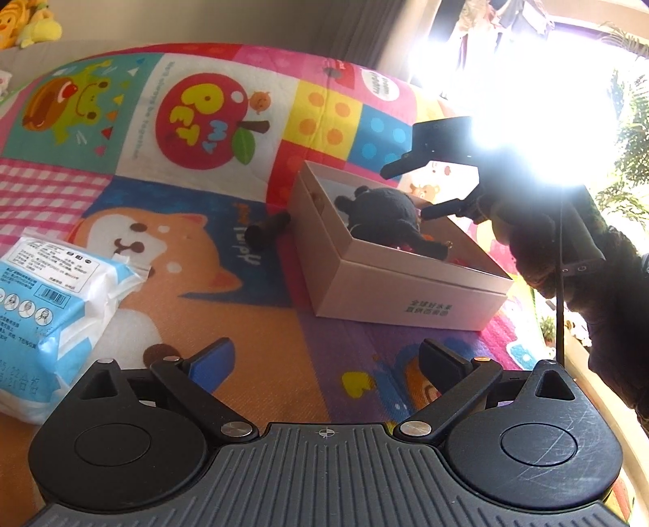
Depth reading at the quilt near <211, 251>?

25cm

What depth would a depth sensor at the camera report for the cardboard box near <406, 292>?

23cm

Tell me the distance from the viewpoint to pixel <257, 410>.

15cm

Judging by depth only, is pixel <91, 332> nearer to the viewer than pixel <217, 60>?

yes

Which sits in front relative to the camera, pixel <303, 263> or pixel <177, 306>?

pixel <177, 306>

